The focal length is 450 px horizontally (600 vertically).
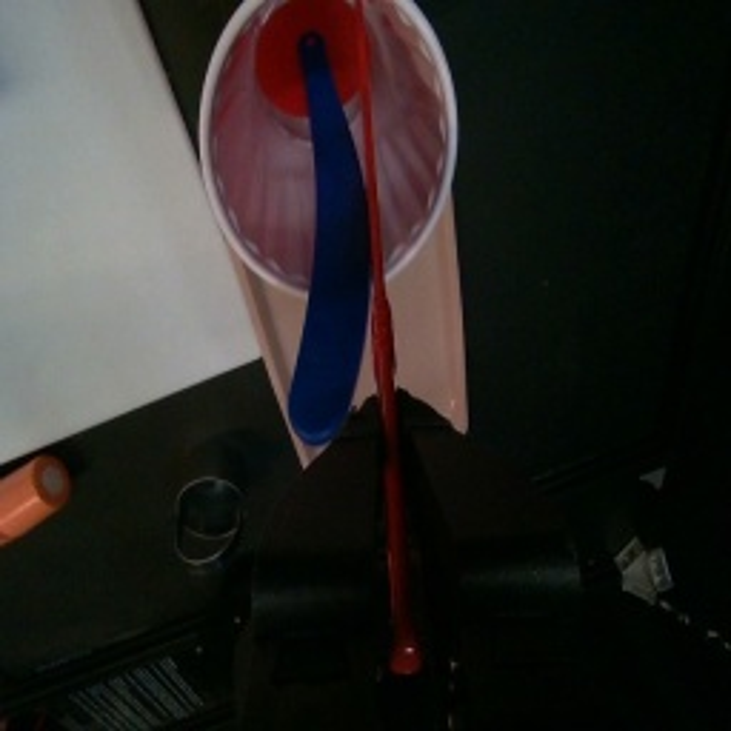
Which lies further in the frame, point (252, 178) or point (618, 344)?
point (618, 344)

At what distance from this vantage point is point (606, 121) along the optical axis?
33.2 cm

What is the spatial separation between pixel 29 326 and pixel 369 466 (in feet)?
1.088

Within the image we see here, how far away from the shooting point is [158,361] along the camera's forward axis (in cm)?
34.9

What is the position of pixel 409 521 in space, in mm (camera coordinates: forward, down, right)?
(107, 28, 10)

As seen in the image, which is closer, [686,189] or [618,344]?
[686,189]

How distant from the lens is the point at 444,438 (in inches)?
4.17

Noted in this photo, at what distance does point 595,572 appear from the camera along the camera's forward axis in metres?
0.560

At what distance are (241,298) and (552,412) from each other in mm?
316

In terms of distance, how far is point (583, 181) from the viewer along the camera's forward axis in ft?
1.147

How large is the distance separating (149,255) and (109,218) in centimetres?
3.0

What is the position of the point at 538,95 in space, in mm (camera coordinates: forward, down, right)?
(314, -144, 121)

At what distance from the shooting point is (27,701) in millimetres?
489

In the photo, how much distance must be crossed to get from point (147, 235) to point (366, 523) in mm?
288

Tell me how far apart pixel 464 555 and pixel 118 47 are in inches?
11.54

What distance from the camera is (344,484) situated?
9.0 centimetres

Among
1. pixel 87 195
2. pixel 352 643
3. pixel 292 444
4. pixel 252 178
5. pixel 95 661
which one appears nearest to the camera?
pixel 352 643

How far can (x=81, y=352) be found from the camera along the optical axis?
334 mm

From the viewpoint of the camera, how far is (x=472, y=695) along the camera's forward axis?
0.068 meters

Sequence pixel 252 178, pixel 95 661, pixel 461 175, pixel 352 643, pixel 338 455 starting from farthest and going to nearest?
pixel 95 661 → pixel 461 175 → pixel 252 178 → pixel 338 455 → pixel 352 643

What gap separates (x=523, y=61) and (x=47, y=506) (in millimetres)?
437

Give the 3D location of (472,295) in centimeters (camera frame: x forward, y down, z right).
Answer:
(37.7, -4.5, 8.8)

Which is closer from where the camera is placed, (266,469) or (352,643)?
(352,643)
